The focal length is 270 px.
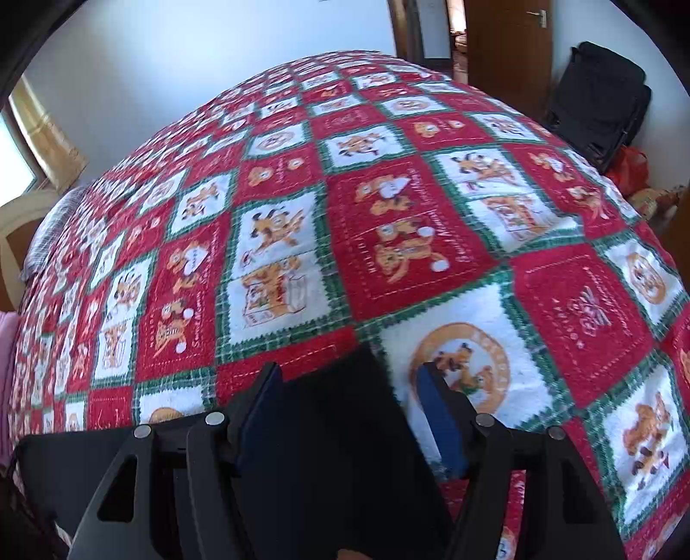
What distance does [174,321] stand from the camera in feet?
0.614

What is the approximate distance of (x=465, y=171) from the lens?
0.201 metres

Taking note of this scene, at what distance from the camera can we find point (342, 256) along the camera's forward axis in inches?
7.14

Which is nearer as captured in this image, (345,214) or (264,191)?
(345,214)

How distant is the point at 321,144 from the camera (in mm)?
272

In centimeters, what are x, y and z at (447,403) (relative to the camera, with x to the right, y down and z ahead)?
(3.5, 3.7, 8.3)

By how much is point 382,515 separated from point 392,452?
1.33 inches

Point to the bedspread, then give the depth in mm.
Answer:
(388,216), 191 mm

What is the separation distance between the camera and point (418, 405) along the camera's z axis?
0.385 ft

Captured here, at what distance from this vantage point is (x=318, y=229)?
7.86 inches

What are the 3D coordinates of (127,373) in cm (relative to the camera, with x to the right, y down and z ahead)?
(-19.6, 6.9, 16.9)

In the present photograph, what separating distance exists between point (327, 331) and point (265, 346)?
0.137ft

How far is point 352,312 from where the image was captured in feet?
0.516

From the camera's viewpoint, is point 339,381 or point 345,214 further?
point 345,214

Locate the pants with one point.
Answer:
(328, 422)

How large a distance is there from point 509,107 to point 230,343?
0.510 m

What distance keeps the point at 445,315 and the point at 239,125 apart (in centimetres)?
49.4

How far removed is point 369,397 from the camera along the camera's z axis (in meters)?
0.126

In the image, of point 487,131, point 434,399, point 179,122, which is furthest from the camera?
point 179,122
